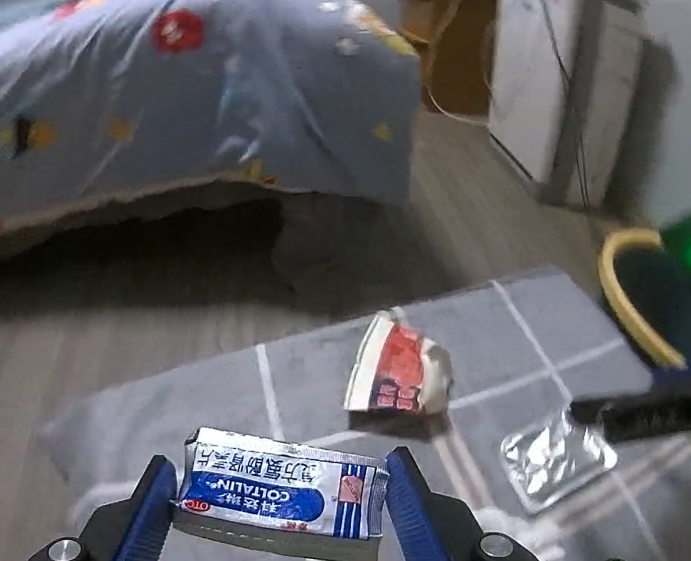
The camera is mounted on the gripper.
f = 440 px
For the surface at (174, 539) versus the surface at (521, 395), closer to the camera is the surface at (174, 539).
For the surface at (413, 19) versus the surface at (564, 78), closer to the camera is the surface at (564, 78).
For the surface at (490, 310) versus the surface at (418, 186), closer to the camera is the surface at (490, 310).
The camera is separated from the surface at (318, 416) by 326 millimetres.
